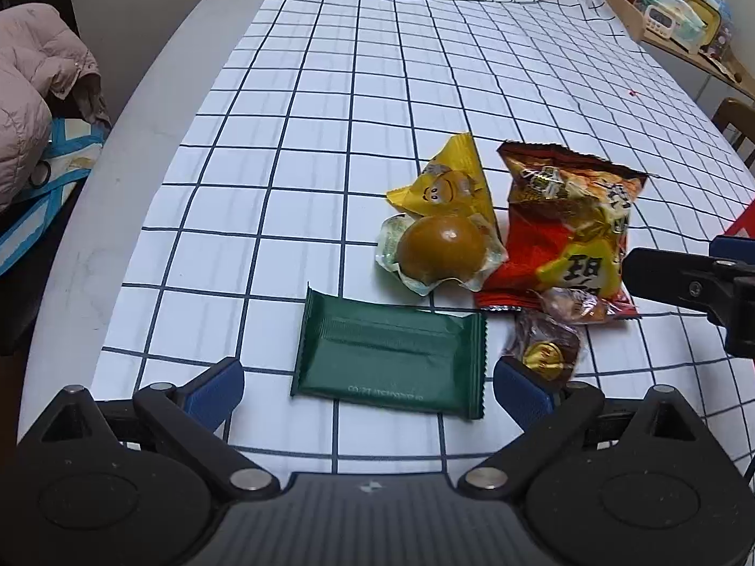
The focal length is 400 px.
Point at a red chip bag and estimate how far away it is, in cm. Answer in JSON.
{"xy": [571, 231], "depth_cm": 18.2}
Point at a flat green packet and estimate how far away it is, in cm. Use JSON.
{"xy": [389, 355], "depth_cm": 17.7}
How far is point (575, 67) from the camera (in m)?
0.425
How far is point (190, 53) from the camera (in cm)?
33.7
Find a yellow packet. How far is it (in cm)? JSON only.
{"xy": [446, 183], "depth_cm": 21.8}
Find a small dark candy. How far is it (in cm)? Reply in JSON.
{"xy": [548, 342], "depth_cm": 17.2}
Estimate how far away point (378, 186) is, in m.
0.250
